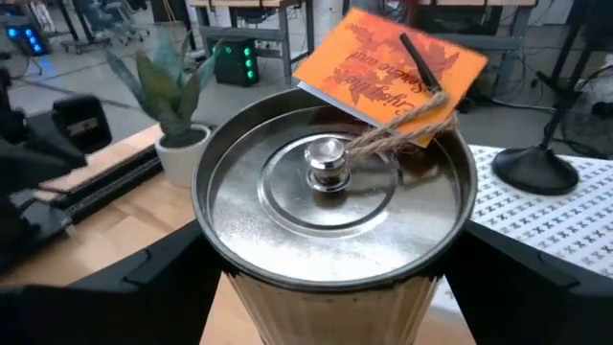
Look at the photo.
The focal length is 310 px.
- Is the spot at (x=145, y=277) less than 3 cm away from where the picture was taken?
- No.
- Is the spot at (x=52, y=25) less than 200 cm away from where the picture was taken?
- No.
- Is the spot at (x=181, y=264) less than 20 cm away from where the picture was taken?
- Yes.
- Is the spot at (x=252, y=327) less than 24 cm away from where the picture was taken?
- No.
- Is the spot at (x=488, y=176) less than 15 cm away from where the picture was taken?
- No.
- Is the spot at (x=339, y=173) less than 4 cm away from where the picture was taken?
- No.
